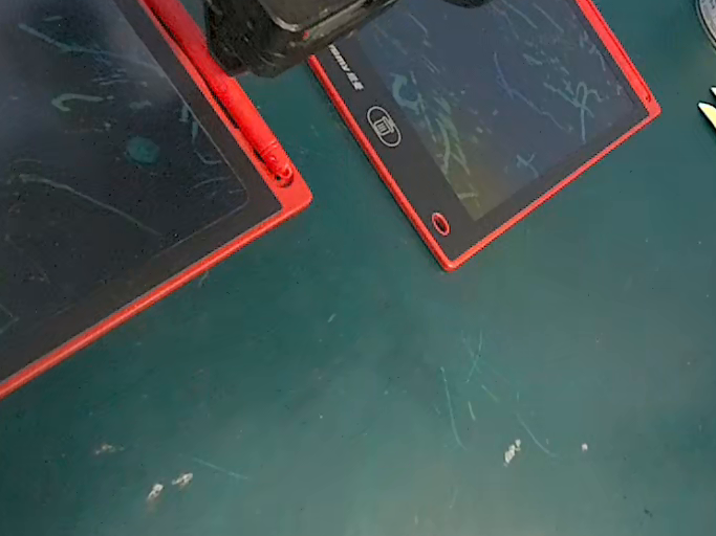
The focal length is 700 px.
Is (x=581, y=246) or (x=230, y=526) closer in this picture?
(x=230, y=526)

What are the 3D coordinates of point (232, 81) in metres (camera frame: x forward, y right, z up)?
(0.306, -0.051, 0.074)

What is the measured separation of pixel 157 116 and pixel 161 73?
0.019 meters

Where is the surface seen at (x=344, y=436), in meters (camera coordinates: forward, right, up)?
(0.286, -0.002, -0.059)

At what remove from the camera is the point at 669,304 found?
379 millimetres

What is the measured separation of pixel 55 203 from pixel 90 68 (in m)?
0.053

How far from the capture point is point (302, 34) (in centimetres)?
19.6

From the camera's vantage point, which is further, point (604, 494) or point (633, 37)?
point (633, 37)

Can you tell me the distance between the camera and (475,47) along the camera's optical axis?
0.373 meters

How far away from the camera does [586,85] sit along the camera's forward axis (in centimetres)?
40.3

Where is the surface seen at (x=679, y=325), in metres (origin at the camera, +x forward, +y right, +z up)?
(0.377, 0.182, -0.031)

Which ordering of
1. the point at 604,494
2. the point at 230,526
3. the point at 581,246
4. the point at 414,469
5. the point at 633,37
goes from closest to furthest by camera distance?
1. the point at 230,526
2. the point at 414,469
3. the point at 604,494
4. the point at 581,246
5. the point at 633,37

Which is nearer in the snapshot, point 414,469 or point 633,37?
point 414,469

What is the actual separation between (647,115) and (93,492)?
35.0cm

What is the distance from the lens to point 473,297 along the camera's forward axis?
0.326 metres

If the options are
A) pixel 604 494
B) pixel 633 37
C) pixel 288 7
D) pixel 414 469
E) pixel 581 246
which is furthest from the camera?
pixel 633 37

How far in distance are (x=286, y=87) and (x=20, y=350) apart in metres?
0.139

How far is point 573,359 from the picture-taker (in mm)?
340

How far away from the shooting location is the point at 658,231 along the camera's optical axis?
39.2 centimetres

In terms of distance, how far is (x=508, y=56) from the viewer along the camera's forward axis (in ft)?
1.255

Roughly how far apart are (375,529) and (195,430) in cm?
7.4

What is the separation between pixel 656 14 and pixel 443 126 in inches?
9.06

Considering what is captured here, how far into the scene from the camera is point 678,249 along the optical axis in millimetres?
395
